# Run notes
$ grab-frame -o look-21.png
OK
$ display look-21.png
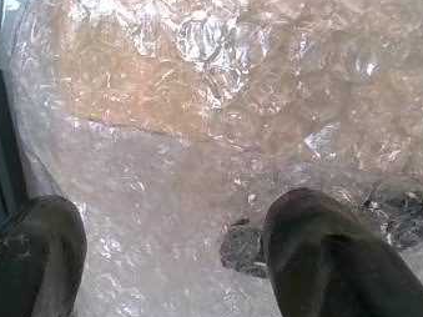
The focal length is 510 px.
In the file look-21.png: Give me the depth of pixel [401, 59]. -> 11.0cm
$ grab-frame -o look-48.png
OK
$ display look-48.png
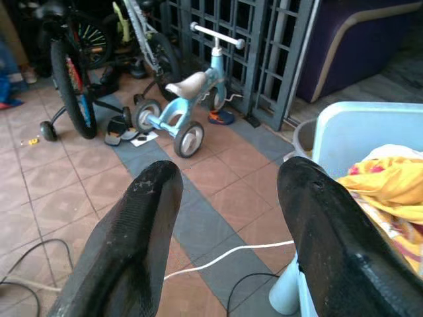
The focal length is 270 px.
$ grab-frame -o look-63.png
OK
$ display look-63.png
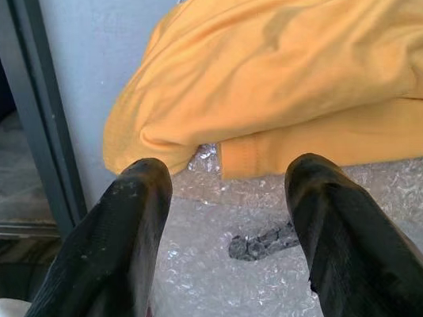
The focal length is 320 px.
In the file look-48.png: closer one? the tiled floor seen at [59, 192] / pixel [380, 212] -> pixel [380, 212]
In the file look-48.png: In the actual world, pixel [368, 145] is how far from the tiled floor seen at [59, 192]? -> 109.7cm
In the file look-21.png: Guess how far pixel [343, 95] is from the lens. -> 11.1cm
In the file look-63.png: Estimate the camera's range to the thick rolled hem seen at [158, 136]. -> 17.9cm
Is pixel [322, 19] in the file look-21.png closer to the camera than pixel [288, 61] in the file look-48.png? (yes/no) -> yes
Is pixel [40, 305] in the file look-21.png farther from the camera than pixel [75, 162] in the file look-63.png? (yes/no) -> no
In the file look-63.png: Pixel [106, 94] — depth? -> 74.8cm
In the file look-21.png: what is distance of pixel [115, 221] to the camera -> 14.0cm
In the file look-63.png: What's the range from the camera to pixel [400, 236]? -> 6.3cm
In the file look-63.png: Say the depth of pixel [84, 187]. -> 88.9cm
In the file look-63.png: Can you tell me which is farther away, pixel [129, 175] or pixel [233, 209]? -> pixel [233, 209]
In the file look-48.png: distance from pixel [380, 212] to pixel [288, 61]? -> 102.1cm
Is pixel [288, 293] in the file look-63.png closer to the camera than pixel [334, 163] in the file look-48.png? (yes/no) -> yes
